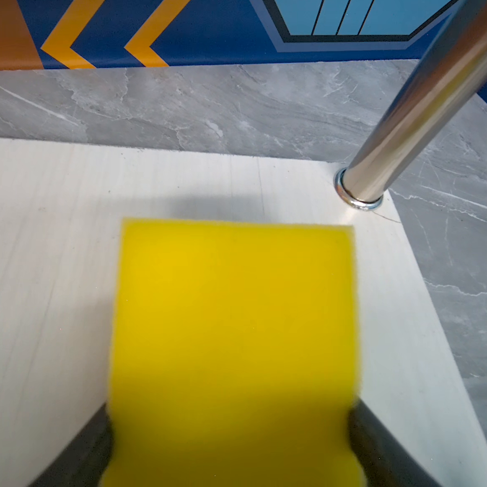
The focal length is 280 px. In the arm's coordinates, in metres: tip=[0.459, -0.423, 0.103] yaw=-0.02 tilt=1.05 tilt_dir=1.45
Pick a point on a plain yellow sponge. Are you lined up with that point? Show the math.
Plain yellow sponge: pixel (233, 315)
Spot straight below the gripper: (231, 393)
Gap right in the picture: about -0.004 m
Gap up in the picture: about 0.015 m
Picture right, in the arm's axes = (cos(yaw), sin(yaw)) = (cos(-0.02), sin(-0.02)) = (1.000, -0.020)
Picture up, in the arm's axes = (-sin(yaw), cos(yaw)) = (0.020, 1.000)
Move = gap right * picture right + gap up * picture up = -0.004 * (1.000, -0.020) + 0.015 * (0.020, 1.000) = (-0.004, 0.015) m
Goal = tip + move = (0.459, -0.423) + (-0.004, 0.015) = (0.455, -0.408) m
Distance to move = sqrt((-0.004)^2 + 0.015^2) = 0.016 m
Lined up (within 0.02 m)? 0.016 < 0.02, so yes
